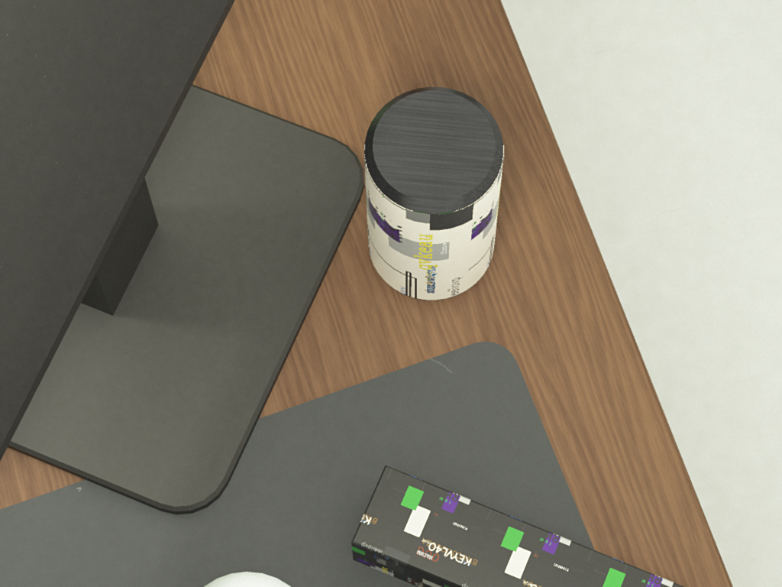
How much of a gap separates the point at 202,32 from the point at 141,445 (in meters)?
0.210

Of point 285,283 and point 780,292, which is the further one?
point 780,292

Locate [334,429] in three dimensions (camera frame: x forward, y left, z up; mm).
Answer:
(1031, 29, -69)

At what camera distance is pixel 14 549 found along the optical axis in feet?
3.312

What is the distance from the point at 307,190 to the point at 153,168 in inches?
3.25

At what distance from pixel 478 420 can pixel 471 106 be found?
0.554ft

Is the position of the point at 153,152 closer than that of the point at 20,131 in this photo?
No

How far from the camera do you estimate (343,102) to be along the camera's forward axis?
109.9cm

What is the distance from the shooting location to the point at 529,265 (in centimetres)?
106.4

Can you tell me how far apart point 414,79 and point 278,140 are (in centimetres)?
8.5

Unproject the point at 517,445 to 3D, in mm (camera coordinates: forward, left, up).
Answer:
(1027, -64, -77)

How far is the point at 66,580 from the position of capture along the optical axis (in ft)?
3.293

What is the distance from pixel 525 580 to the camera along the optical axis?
964mm

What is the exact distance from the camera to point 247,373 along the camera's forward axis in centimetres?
103.1

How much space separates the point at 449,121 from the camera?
95.9 cm

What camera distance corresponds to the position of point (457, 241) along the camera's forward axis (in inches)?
38.74
